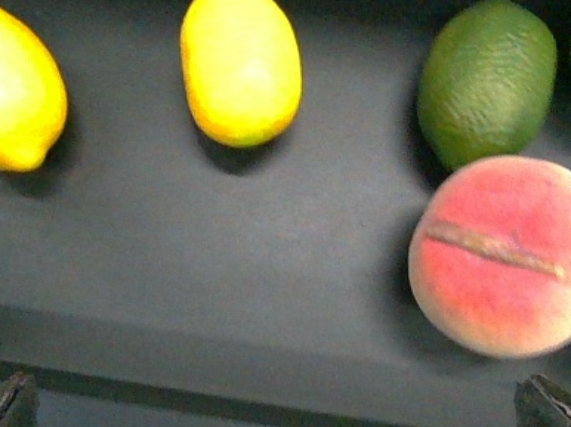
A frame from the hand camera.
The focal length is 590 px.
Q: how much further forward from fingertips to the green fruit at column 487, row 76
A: About 18.0 cm.
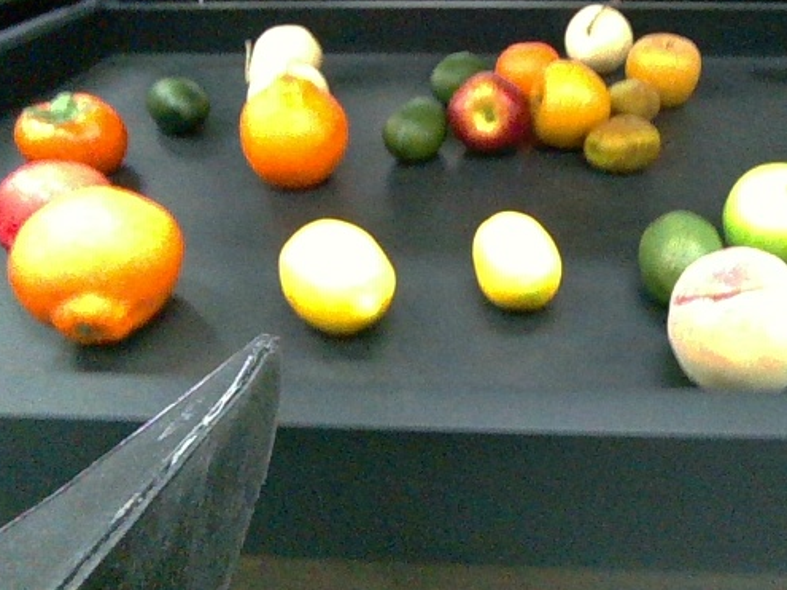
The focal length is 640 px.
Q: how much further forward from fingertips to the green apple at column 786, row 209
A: About 30.8 cm.
